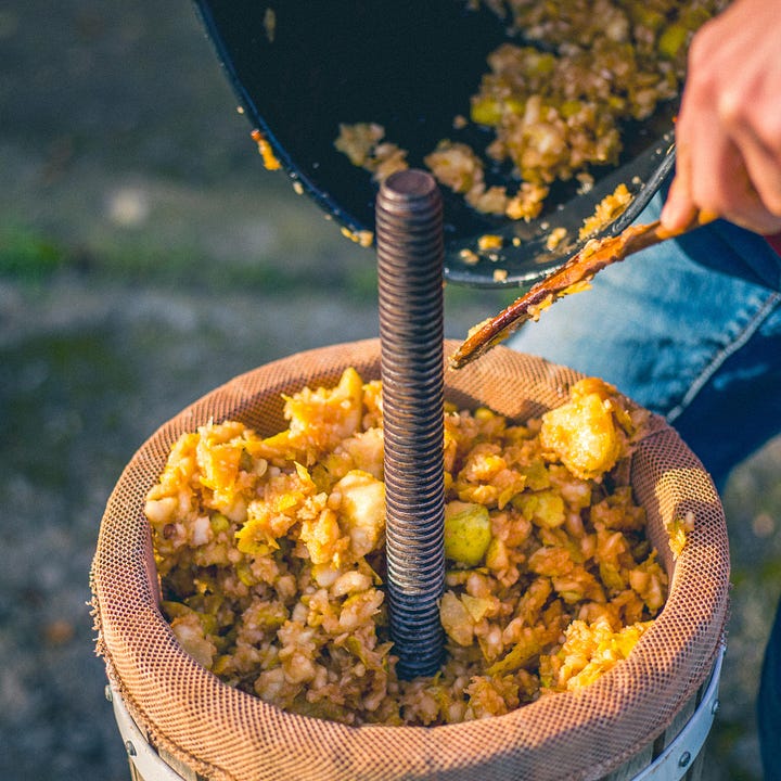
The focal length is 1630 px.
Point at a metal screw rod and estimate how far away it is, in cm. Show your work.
Position in the image: (414, 412)
Edges: (410, 174), (419, 673)
Span in the image = √((419 − 410)² + (673 − 174)²) = 499 px
True span ≈ 21.0 cm
Depth = focal length × true span ÷ span in the image = 1630 × 21.0 ÷ 499 = 68.6 cm
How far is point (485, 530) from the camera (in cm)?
75.7
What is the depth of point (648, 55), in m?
0.89
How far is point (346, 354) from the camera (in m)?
0.85
